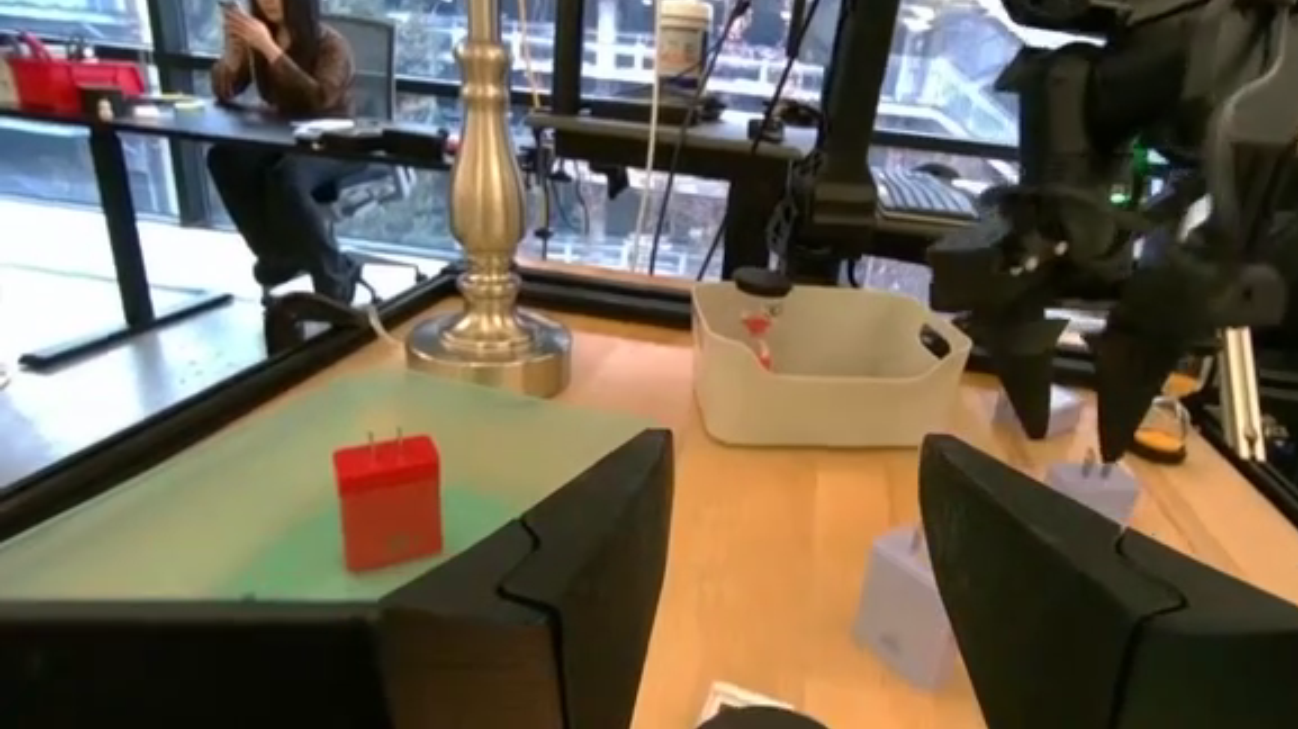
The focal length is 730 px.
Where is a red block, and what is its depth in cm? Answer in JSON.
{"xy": [388, 496], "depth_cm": 35.5}
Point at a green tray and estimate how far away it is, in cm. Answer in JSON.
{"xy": [203, 532], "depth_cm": 33.6}
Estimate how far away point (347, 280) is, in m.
2.96
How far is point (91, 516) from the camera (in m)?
0.29
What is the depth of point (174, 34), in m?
3.15
